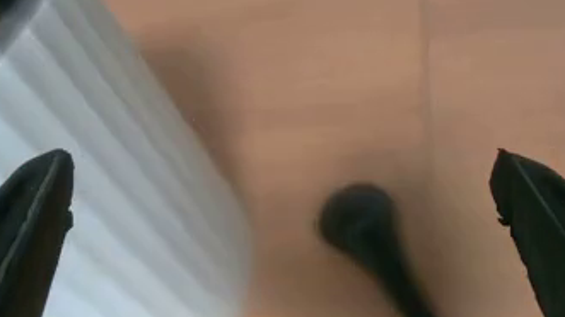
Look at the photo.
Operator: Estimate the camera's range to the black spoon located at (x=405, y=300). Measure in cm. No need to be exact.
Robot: About 27 centimetres.
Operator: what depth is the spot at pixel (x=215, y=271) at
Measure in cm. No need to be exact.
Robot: Somewhere near 28 centimetres.
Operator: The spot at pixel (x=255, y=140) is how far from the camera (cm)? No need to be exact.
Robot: The spot at pixel (x=255, y=140) sits about 41 centimetres away.
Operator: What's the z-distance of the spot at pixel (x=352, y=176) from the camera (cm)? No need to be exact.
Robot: 36 centimetres.
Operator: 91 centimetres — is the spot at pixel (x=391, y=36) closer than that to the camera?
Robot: yes
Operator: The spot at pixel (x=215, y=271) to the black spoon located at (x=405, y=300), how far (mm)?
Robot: About 95 millimetres, straight-line.
